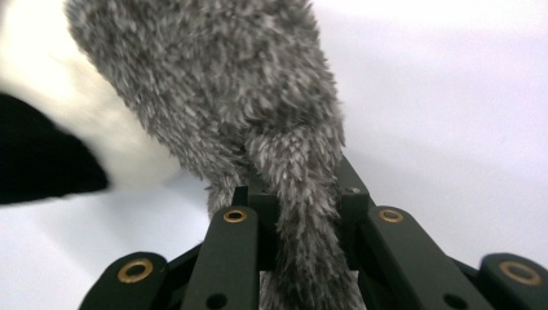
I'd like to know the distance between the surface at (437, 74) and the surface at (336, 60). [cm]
about 5.7 centimetres

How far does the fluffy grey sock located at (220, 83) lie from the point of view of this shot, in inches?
about 3.3 inches

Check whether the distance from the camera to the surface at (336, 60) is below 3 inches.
no

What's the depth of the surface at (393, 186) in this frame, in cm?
about 14.1 centimetres

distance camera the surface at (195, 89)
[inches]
about 3.5 inches

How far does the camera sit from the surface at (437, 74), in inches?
about 6.0 inches

